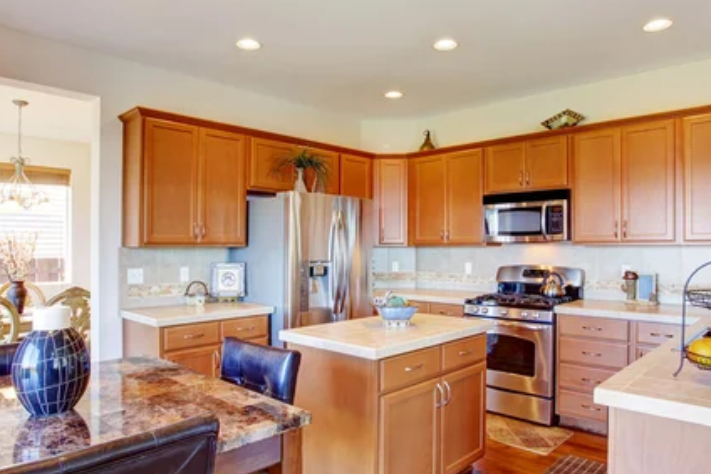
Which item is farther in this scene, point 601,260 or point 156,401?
point 601,260

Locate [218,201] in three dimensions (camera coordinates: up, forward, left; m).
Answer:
(0.27, 3.83, 1.03)

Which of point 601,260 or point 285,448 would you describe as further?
point 601,260

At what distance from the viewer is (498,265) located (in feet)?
15.5

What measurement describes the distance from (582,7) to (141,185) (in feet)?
9.74

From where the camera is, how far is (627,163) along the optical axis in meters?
3.68

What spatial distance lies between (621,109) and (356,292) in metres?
2.62

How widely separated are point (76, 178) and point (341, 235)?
4375mm

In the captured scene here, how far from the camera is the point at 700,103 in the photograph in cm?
358

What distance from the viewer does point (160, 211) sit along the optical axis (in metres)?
3.53

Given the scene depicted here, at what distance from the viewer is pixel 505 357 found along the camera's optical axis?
395 cm

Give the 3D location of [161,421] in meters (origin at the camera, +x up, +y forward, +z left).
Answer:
(-0.49, 1.34, 0.51)

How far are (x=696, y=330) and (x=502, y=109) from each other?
9.94 ft

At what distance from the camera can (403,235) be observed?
5006mm

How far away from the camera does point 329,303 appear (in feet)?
13.2

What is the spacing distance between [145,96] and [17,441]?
10.3ft

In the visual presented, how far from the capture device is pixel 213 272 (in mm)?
4082

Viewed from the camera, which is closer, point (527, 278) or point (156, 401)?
point (156, 401)

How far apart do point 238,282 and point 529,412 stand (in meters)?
2.50

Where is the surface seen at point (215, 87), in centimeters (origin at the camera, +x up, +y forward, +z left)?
(125, 424, 117)

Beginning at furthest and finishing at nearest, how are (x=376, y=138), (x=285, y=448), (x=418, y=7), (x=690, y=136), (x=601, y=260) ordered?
(x=376, y=138) > (x=601, y=260) > (x=690, y=136) > (x=418, y=7) > (x=285, y=448)

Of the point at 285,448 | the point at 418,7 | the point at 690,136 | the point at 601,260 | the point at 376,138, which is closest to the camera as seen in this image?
the point at 285,448

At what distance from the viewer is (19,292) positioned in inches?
199
